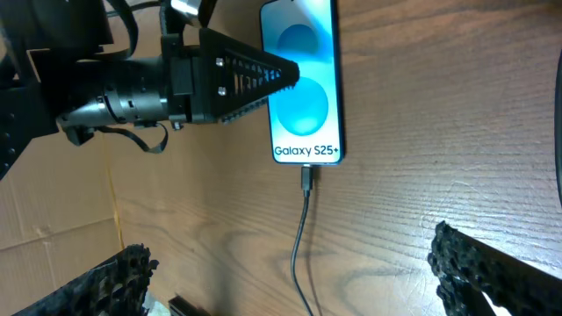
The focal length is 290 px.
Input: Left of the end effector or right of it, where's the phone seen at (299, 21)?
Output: right
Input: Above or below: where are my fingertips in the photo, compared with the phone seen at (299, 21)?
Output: below
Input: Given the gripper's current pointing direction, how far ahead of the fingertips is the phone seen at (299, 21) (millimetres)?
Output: 218
